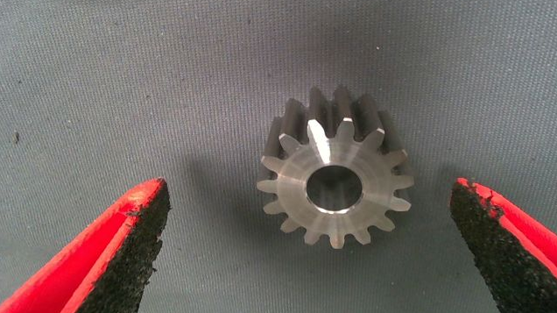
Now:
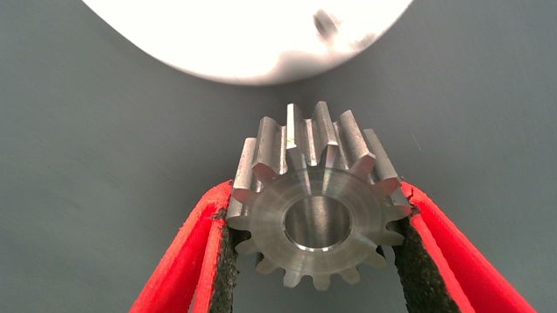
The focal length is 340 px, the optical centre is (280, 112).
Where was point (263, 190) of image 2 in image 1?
moved
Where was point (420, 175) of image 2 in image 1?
[404, 110]
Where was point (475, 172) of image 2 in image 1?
[489, 98]
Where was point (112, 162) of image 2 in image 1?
[12, 125]
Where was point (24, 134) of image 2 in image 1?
out of view
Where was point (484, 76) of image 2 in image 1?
out of view
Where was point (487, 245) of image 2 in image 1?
[524, 205]
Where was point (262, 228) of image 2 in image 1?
moved
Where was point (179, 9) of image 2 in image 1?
out of view
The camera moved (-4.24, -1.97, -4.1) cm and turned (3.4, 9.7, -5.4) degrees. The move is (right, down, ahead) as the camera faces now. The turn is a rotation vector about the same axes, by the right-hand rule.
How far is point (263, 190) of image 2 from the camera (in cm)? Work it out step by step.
Match in image 1: it moved, so can't triangulate
Estimated depth ~ 7.5 cm
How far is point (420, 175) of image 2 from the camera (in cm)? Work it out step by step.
Match in image 1: (404, 110)
Lens distortion: small
With the camera's turn undone = (404, 110) rotated by (-3.4, -9.7, 5.4) degrees = (341, 138)
Parallax in x = 341 - 420 = -79 px
Pixels from centre = 341 - 280 = 61 px
Depth = (focal length * move right - pixels from centre * move ahead) / parallax = (340 * (-4.24) - 61 * (-4.1)) / (-79) = (-1441.6 - (-250.1)) / (-79) = -1191.5 / (-79) = 15.1 cm
